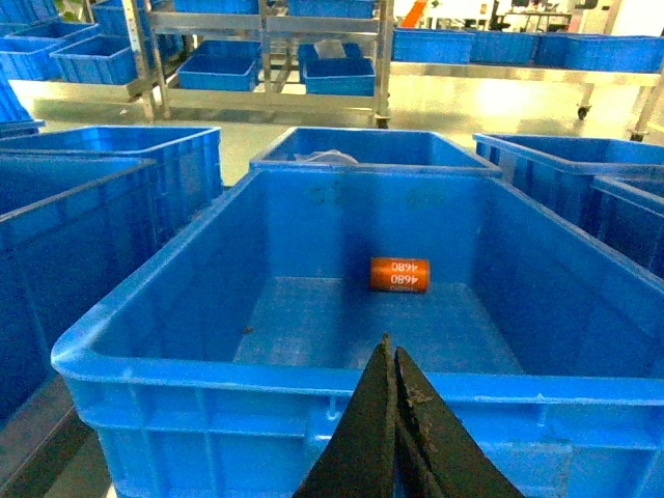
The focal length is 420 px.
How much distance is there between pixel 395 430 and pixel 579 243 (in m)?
0.319

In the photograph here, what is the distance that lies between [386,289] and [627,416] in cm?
39.8

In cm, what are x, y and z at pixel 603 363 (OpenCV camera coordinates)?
(18.7, 7.5, 29.4)

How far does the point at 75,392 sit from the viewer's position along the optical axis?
0.172 metres

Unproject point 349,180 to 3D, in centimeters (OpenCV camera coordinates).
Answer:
(1.2, -10.2, 54.5)

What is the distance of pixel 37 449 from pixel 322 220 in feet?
1.246

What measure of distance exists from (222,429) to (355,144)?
896 mm

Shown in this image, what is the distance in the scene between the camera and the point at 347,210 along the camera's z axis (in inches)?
22.01

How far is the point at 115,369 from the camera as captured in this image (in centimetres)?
16.2

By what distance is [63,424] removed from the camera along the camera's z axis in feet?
1.058

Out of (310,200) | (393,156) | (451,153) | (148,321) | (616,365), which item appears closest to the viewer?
(148,321)

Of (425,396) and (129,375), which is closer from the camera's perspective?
(425,396)

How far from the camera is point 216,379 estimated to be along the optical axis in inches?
6.19

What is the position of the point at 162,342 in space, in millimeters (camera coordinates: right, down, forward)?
(-107, 51, 250)

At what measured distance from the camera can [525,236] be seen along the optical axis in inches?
16.94

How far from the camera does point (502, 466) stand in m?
0.163

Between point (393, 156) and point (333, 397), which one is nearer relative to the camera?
point (333, 397)

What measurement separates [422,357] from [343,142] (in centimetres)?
66.5

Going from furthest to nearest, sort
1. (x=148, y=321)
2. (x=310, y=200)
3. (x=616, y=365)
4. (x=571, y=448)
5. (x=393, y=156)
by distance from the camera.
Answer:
(x=393, y=156)
(x=310, y=200)
(x=616, y=365)
(x=148, y=321)
(x=571, y=448)

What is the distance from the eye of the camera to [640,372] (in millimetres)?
258

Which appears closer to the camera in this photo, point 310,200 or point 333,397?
point 333,397

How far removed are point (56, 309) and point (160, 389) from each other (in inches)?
11.77

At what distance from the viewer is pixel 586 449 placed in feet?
0.576
